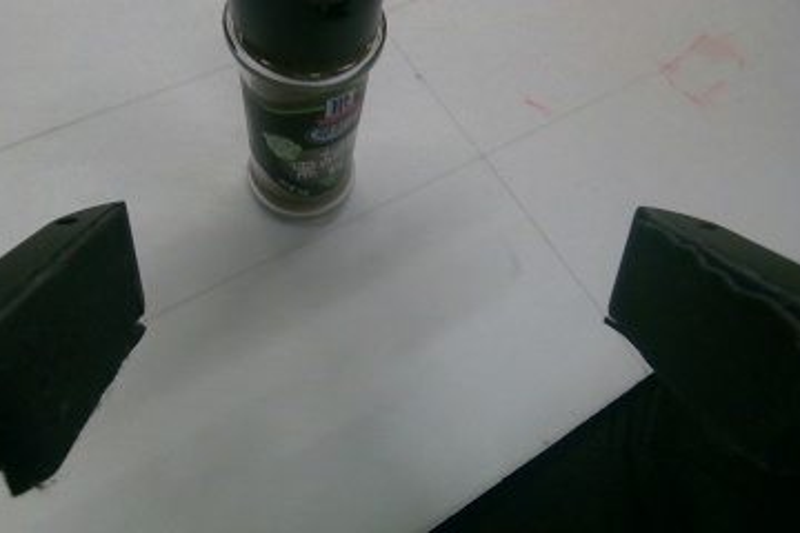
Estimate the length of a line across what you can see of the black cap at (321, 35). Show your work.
Real size ≈ 3.2 cm
Edges: (241, 35), (374, 35)
Size in the image = 374 - 241 = 133 px
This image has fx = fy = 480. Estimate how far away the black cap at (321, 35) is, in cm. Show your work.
Distance = focal length * real size / size in the image = 480 * 3.2 / 133 = 11.5 cm
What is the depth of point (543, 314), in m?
0.184
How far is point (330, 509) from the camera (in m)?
0.151
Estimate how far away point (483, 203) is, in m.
0.200
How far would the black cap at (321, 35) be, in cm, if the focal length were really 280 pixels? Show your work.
Distance = focal length * real size / size in the image = 280 * 3.2 / 133 = 6.7 cm
